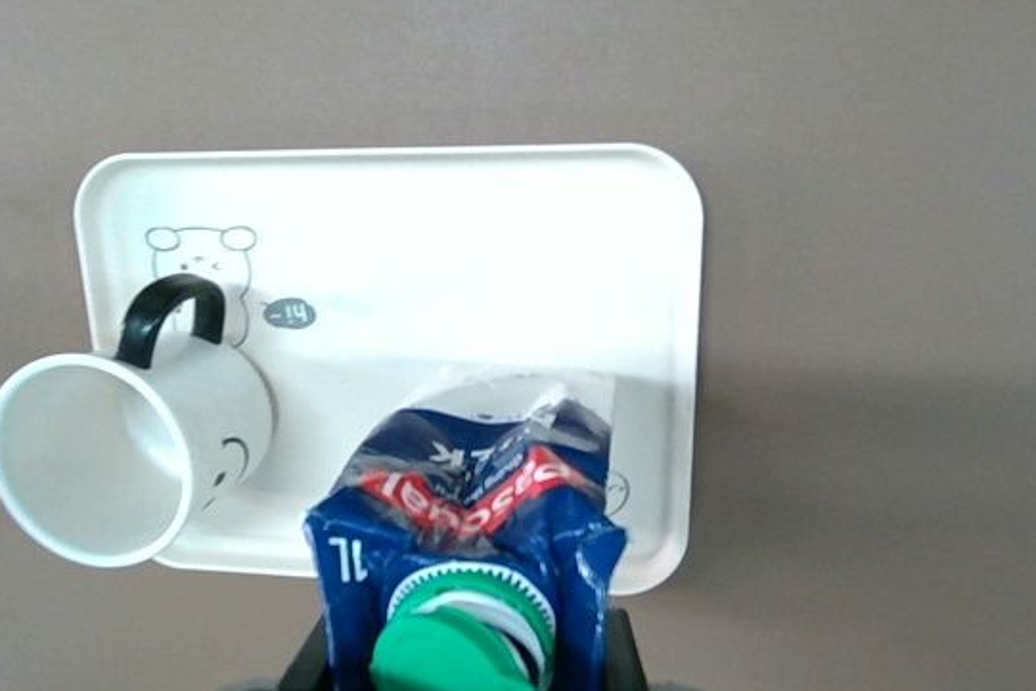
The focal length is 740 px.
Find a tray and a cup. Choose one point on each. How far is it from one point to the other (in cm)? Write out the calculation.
Tray: pixel (374, 270), depth ≈ 36.9 cm
Cup: pixel (110, 445), depth ≈ 37.5 cm
Gap across the image ≈ 16.2 cm
Depth gap = 37.5 − 36.9 = 0.6 cm
Straight-line distance = √(gap across the image² + depth gap²) = √(16.2² + 0.6²) = 16.2 cm
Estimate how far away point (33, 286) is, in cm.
39.6
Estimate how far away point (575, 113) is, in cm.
33.9
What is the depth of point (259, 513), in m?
0.411
